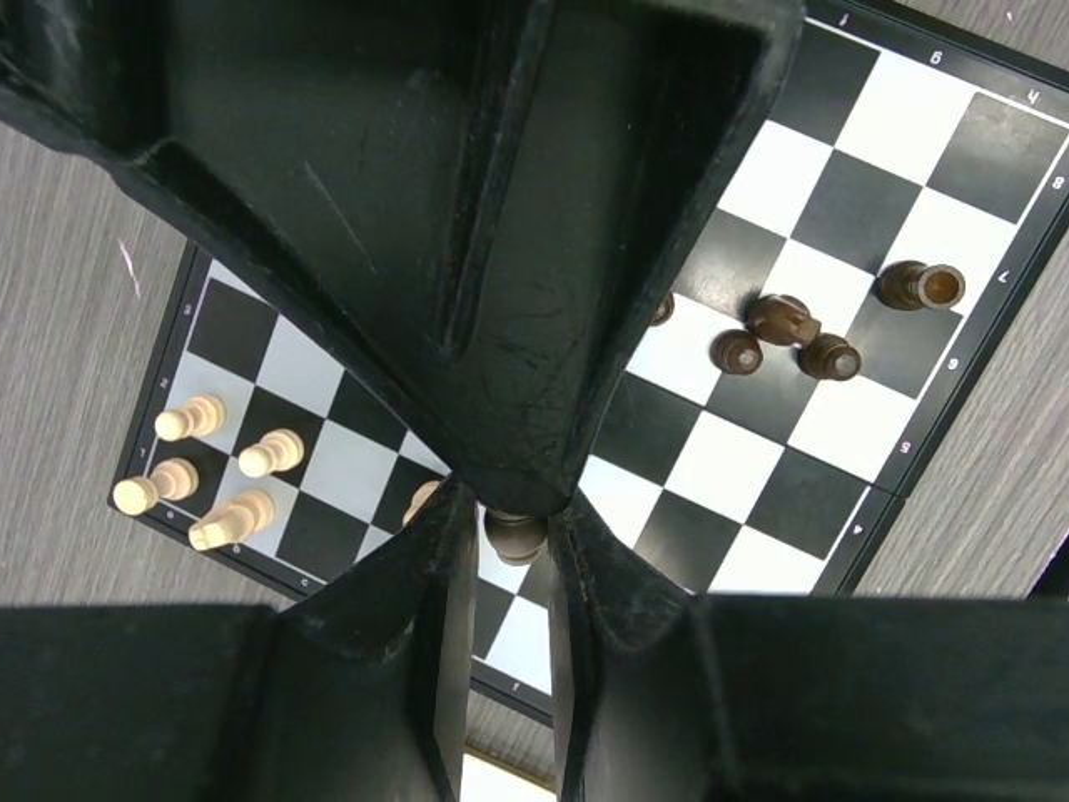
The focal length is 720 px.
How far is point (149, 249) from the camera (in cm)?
29.7
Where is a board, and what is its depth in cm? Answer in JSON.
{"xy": [931, 146], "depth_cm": 23.0}
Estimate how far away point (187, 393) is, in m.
0.287
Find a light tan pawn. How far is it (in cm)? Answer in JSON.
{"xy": [169, 483], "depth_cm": 28.1}
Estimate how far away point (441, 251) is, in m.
0.085
